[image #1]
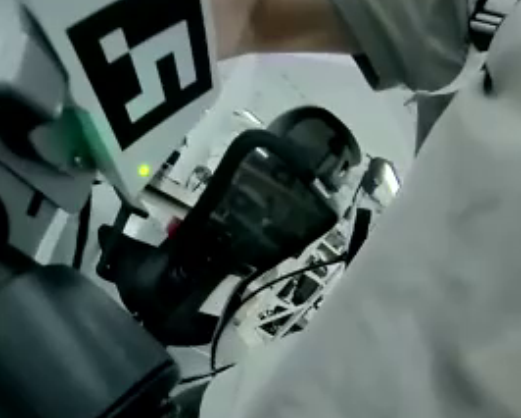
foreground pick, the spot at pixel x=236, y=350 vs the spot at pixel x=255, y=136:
spot at pixel x=255, y=136
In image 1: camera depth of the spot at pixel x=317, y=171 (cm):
85.4
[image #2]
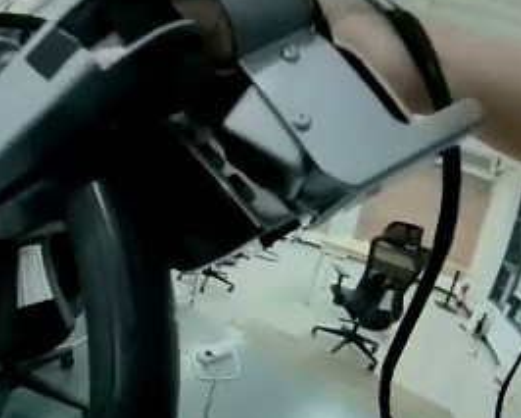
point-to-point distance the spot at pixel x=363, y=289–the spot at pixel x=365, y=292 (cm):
3.3
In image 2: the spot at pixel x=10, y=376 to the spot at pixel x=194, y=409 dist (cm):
78.9
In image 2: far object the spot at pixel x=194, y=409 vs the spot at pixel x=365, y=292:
spot at pixel x=365, y=292
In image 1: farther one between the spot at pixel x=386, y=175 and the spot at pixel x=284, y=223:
spot at pixel x=386, y=175
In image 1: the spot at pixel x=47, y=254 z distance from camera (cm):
94.2
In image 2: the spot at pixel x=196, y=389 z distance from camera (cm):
117.8
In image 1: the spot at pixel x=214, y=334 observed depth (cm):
95.7
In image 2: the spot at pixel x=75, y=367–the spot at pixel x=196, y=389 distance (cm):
60.6
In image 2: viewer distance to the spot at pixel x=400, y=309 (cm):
238.5
